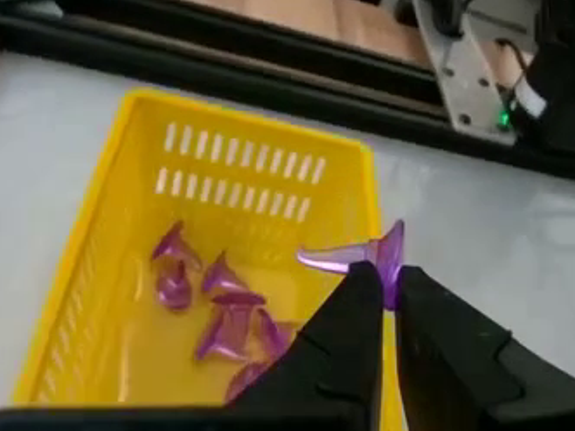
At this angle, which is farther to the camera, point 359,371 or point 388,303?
point 388,303

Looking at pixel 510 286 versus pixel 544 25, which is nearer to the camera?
pixel 510 286

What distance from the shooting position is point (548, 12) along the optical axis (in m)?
0.334

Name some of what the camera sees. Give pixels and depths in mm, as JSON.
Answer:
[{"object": "yellow basket", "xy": [108, 307], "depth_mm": 228}]

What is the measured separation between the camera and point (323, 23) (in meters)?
0.445

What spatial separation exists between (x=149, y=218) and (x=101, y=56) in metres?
0.117

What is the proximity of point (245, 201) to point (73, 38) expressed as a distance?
14.1 centimetres

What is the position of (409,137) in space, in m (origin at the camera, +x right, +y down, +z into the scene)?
(0.082, -0.052, 0.371)

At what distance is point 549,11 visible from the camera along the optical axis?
1.098 ft

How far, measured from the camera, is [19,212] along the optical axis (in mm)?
259

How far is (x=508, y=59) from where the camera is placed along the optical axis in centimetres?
48.8

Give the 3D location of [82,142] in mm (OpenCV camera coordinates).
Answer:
(-104, -37, 295)

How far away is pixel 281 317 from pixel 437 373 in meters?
0.186

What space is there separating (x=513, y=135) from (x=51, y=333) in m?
0.322

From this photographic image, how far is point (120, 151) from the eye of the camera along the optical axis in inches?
8.89

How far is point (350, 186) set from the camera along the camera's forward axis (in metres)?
0.262

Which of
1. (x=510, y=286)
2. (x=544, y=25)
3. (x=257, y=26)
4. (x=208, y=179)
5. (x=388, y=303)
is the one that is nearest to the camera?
(x=388, y=303)

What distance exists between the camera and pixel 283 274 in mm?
273
